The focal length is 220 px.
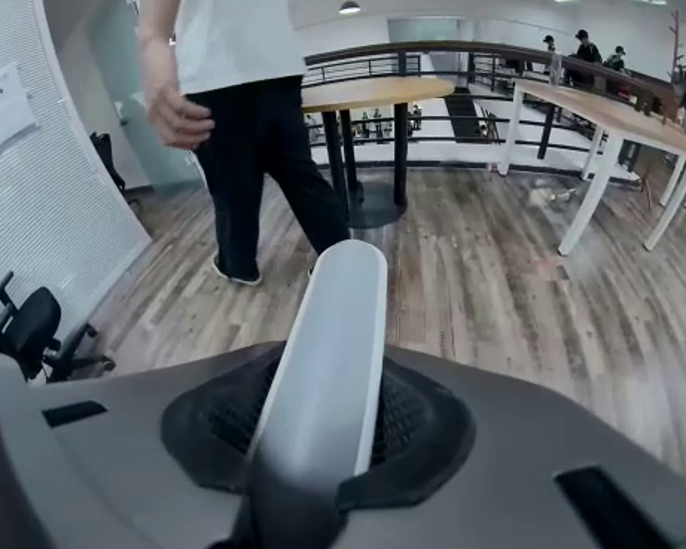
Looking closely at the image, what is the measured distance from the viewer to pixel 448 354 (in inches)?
32.34

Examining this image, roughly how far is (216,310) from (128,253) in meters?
1.12

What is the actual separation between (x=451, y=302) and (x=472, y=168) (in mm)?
1310

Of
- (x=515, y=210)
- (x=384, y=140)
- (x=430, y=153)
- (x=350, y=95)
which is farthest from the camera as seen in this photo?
(x=384, y=140)

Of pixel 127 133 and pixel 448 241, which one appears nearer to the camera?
pixel 448 241

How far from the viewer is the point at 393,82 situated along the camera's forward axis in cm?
94.0

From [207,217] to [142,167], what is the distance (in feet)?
5.15

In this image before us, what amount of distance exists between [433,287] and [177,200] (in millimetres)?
2505

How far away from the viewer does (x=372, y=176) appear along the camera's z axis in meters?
1.70

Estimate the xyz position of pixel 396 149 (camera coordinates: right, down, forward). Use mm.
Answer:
(317, -690, 1132)

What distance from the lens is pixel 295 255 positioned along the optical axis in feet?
4.05

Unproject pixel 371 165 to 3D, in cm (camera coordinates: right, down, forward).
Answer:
(25.8, -92.0, 178.0)

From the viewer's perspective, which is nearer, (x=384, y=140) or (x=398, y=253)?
(x=398, y=253)

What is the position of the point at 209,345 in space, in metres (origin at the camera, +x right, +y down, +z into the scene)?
(-0.600, 0.349, 0.934)

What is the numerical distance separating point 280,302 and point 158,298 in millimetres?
815

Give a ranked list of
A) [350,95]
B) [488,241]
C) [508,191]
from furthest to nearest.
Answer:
[508,191] > [488,241] > [350,95]

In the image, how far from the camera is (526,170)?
148.2 cm

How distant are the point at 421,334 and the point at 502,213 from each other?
974 mm

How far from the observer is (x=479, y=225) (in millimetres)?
1207

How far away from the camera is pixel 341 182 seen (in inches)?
44.98

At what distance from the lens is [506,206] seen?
1.28 meters

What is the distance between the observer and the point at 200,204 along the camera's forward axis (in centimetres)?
179.3

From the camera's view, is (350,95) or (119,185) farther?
(119,185)
